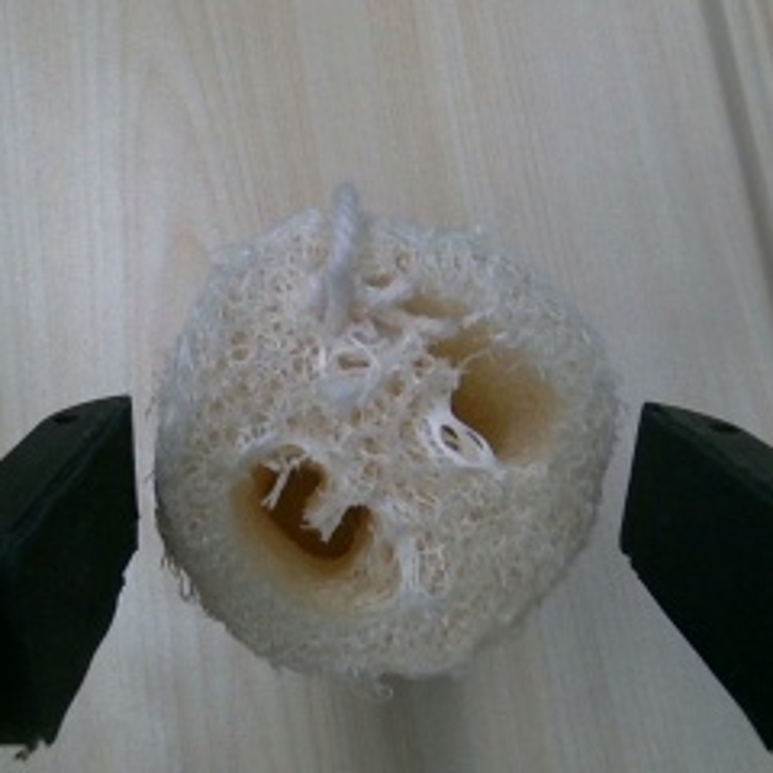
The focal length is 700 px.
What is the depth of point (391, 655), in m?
0.091
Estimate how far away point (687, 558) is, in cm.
8.6
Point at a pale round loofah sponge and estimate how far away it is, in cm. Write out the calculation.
Position in the image: (388, 462)
Endpoints: (225, 627), (515, 264)
Span in the image = √((515 - 225)² + (627 - 264)²) = 465 px
True span ≈ 6.0 cm
Depth = focal length × true span / span in the image = 700 × 6.0 / 465 = 9.0 cm
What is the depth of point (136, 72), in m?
0.179
